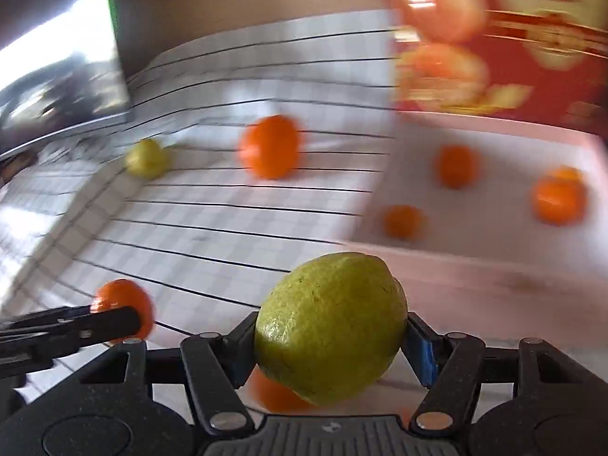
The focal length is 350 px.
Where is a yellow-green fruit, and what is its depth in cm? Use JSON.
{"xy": [331, 325], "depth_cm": 10.0}
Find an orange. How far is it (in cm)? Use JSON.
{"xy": [269, 145], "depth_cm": 36.2}
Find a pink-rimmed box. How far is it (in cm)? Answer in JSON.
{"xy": [485, 270], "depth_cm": 17.6}
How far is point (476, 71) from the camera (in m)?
0.286
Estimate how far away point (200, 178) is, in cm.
44.0
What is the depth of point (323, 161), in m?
0.412
